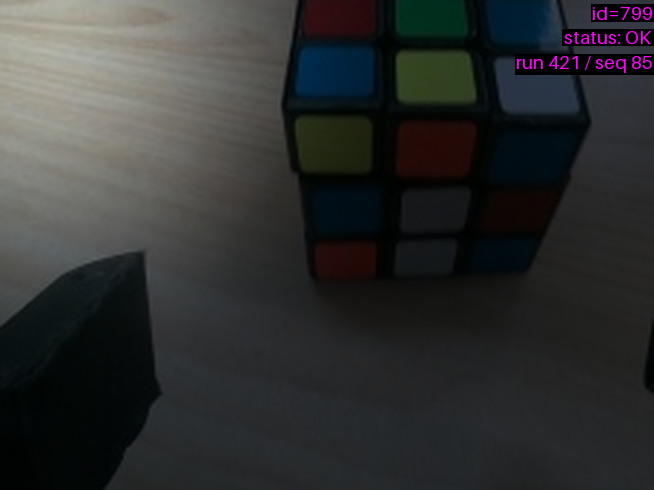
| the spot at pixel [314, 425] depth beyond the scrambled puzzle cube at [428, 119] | 2.6 cm |
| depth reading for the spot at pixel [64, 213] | 17.5 cm |
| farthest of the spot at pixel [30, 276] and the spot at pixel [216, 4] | the spot at pixel [216, 4] |
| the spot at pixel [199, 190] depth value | 17.7 cm |
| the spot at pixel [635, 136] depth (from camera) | 18.0 cm |
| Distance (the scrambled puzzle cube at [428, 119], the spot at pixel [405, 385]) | 6.3 cm |
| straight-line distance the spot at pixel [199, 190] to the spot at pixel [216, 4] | 8.7 cm |
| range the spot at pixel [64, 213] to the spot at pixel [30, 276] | 2.1 cm |
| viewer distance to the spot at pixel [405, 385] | 14.2 cm |
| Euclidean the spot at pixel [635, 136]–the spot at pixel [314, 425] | 12.6 cm |
